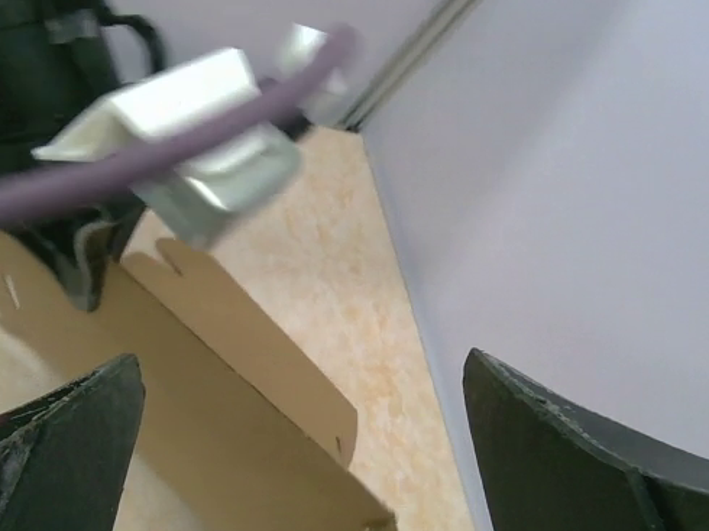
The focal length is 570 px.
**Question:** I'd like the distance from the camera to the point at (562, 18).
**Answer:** 71.2cm.

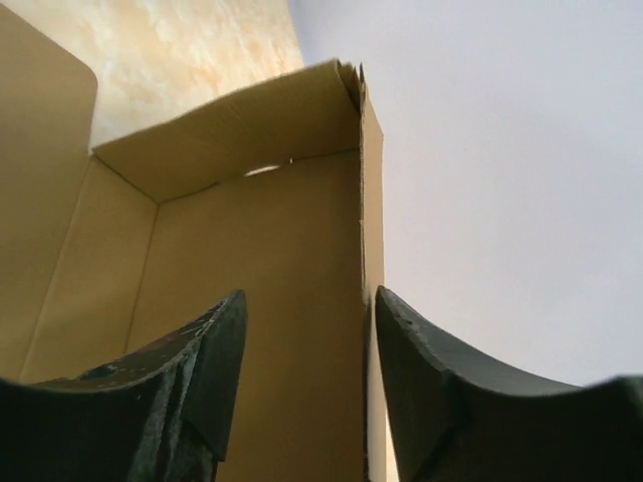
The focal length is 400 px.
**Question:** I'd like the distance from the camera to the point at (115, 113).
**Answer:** 28.3cm.

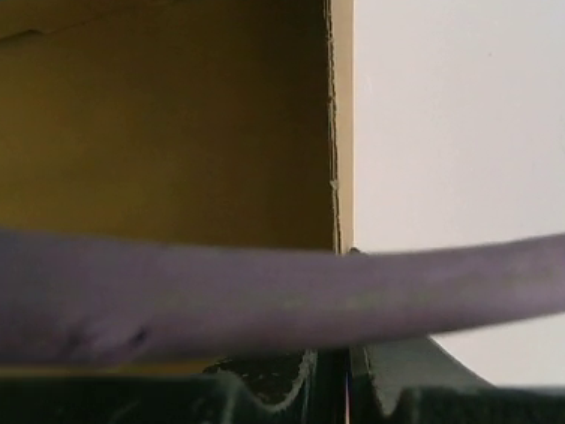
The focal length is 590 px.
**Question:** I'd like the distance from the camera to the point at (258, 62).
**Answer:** 19.4cm.

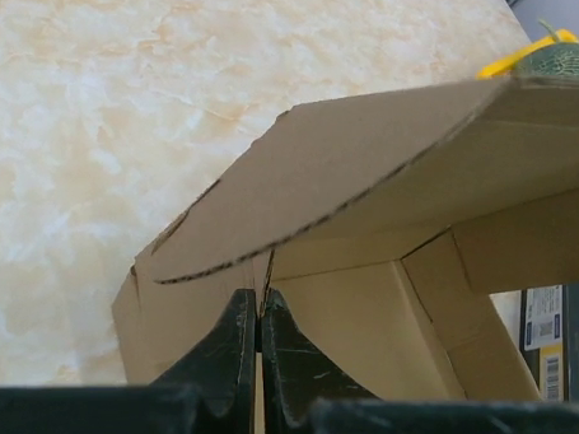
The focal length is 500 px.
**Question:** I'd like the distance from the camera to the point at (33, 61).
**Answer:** 37.1cm.

